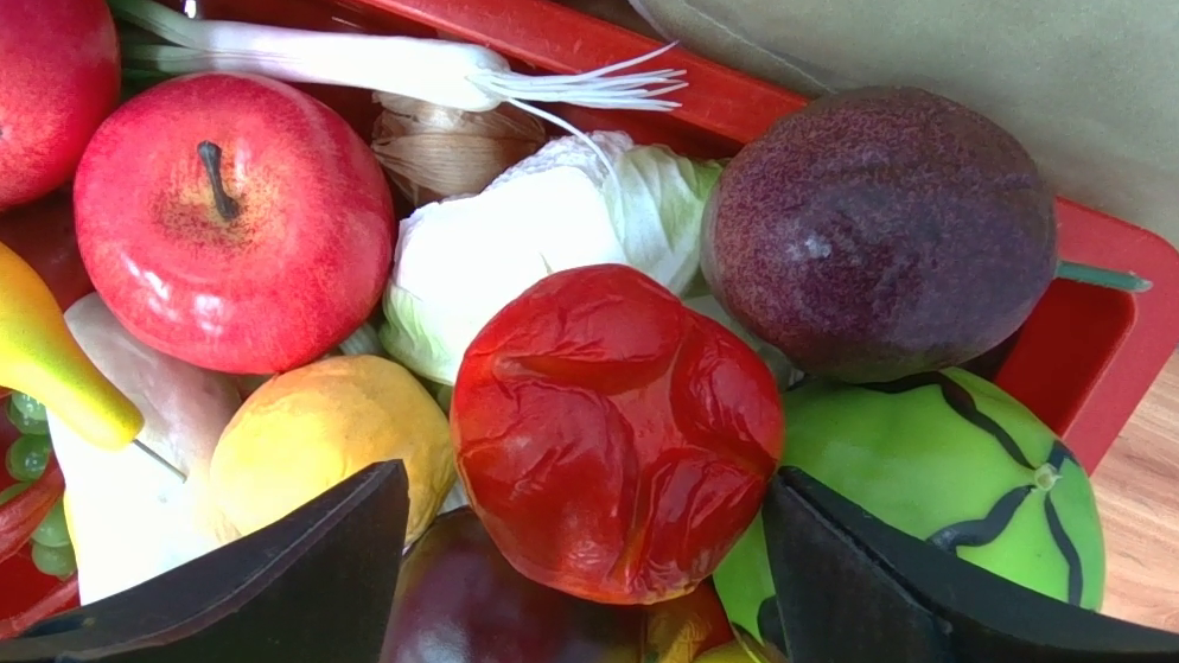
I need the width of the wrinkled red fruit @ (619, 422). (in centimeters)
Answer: 5.4
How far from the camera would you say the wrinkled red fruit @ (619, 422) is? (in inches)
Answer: 4.5
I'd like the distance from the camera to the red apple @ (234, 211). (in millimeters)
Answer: 183
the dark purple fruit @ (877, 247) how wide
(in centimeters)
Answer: 6.0
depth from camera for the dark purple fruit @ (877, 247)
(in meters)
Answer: 0.133
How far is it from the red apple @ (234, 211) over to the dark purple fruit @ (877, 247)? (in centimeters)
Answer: 14.5
